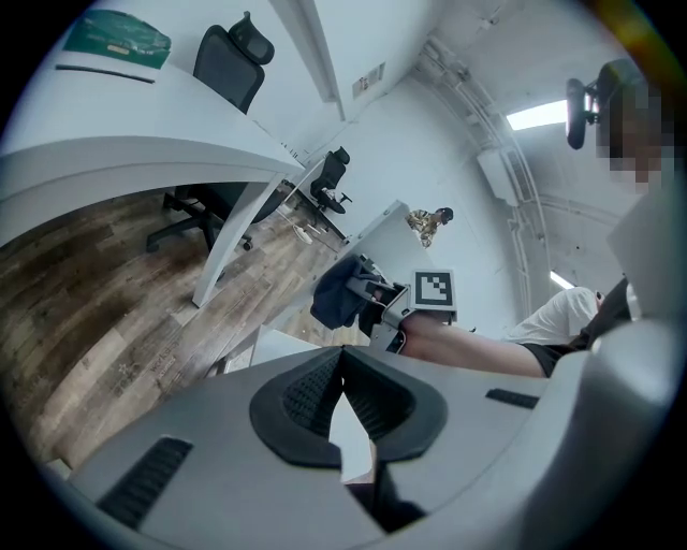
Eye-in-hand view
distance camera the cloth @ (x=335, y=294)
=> Roughly 0.31 m from the viewpoint.
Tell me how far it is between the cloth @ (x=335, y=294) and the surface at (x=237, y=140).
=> About 0.30 m.
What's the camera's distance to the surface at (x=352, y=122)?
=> Depth: 2.04 m.
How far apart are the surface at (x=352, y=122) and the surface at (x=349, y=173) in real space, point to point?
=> Looks like 0.84 m.
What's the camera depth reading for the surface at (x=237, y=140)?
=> About 0.16 m.
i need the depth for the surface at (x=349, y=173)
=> The depth is 2.42 m.
